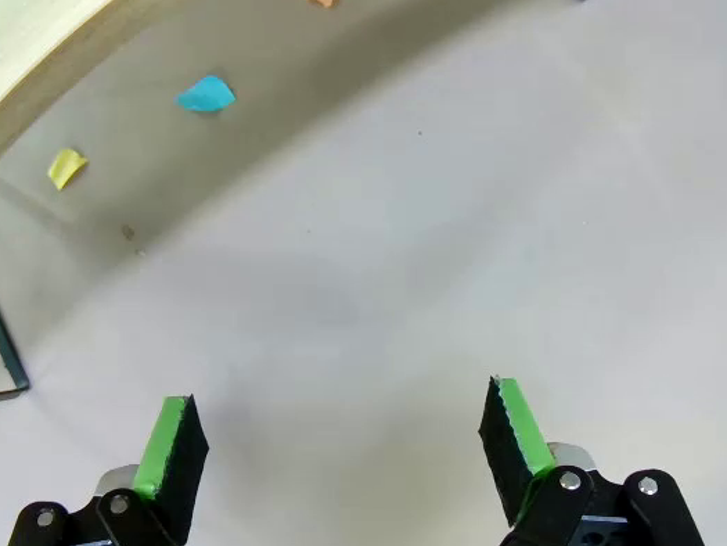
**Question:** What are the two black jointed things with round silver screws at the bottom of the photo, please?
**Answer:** Gripper fingers

**Question:** does the yellow scrap at <67, 166> exceed 60 centimeters in distance from the camera
(yes/no)
**Answer:** No

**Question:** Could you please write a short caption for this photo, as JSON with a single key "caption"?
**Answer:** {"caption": "A robot gripper open above a pale surface with a few small colourful scraps"}

**Question:** Along the viewing direction, how far away is the blue scrap at <204, 96>, in centimetres?
**Answer:** 25.2 centimeters

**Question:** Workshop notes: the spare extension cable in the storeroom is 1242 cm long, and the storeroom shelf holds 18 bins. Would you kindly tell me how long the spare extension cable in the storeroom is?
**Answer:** The spare extension cable is 1242 cm long.

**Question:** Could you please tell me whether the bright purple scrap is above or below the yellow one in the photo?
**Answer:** Above, but it's blue, not purple.

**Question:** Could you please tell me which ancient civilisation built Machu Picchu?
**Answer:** Machu Picchu was built by the Inca, in the 15th century, so it is not strictly ancient.

